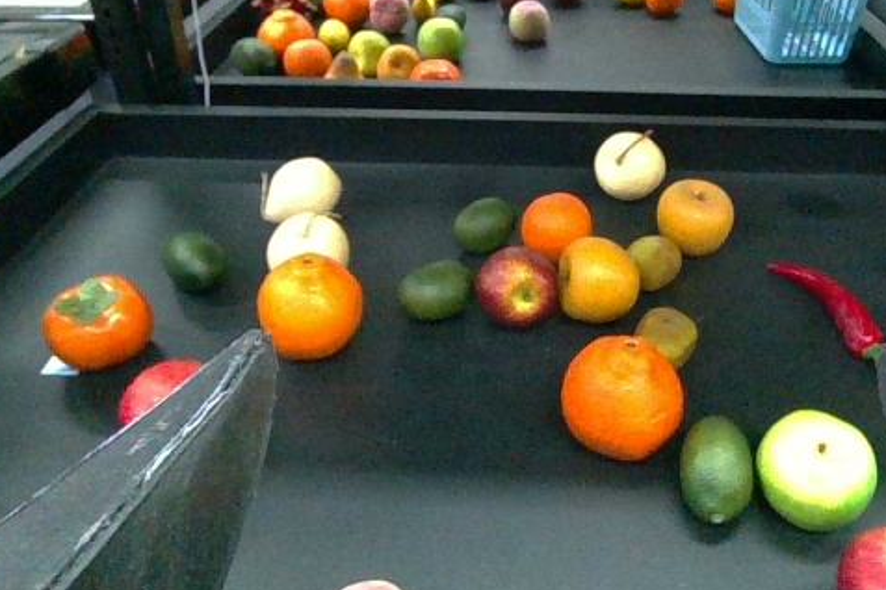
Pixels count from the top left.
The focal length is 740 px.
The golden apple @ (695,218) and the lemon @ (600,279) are seven inches apart.
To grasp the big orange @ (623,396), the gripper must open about four inches.
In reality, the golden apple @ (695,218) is three inches wide.
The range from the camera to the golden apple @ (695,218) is thirty-two inches.
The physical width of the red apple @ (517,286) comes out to three inches.
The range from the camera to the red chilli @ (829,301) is twenty-nine inches.
